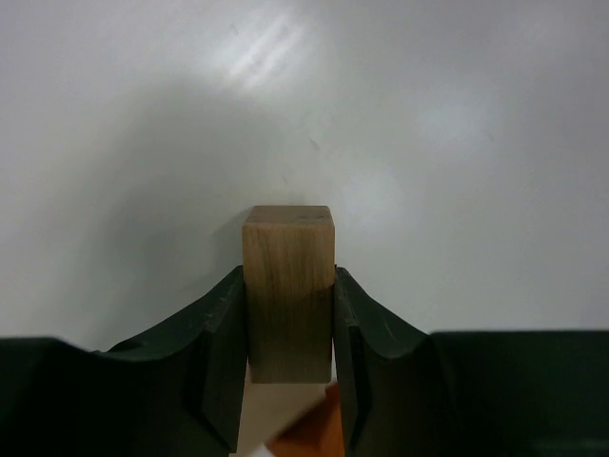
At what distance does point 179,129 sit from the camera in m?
0.14

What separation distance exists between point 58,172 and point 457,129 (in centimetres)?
16.0

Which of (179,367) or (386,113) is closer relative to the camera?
(179,367)

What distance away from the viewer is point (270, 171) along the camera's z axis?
15.0 cm

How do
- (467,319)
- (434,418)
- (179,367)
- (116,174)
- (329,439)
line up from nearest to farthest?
1. (434,418)
2. (179,367)
3. (116,174)
4. (329,439)
5. (467,319)

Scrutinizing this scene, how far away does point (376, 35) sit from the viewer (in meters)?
0.14

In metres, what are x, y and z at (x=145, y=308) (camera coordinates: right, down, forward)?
(-0.067, 0.033, 0.153)

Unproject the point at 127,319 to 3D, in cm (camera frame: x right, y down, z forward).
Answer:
(-7.4, 3.7, 15.2)

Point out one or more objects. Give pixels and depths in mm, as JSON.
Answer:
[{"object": "pale tan wooden block", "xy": [287, 276], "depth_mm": 125}]

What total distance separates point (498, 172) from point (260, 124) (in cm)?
11.2

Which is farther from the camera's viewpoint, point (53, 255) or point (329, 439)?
point (329, 439)

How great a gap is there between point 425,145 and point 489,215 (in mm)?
50

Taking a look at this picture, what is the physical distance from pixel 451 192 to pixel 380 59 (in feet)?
0.22

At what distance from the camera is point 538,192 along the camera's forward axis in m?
0.18

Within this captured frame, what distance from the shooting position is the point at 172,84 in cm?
13.3

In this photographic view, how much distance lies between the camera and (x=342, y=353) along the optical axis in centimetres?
10.5

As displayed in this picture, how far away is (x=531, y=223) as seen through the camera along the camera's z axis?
185 mm

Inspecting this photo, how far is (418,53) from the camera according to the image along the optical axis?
0.493 feet
